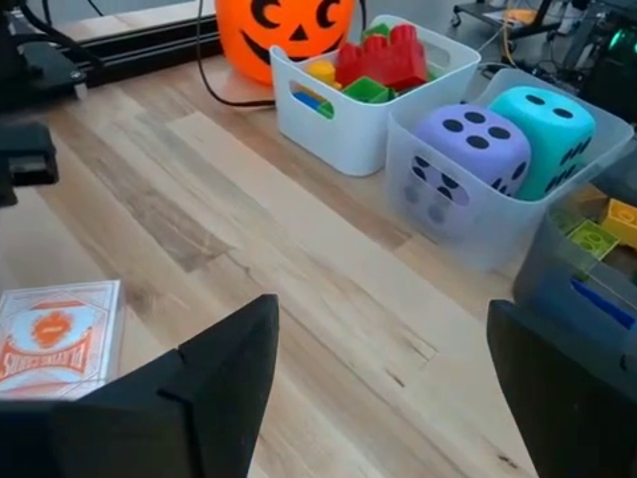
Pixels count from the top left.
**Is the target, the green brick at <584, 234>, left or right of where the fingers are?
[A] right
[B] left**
A

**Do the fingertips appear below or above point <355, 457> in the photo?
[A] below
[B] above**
B

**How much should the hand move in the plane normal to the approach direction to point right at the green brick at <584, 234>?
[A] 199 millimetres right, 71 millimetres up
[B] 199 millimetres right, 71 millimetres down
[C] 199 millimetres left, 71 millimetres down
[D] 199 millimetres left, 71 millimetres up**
B

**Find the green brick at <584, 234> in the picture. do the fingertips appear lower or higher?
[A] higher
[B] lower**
B

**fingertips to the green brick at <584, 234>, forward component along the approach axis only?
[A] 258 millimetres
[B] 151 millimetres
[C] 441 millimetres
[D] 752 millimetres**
A

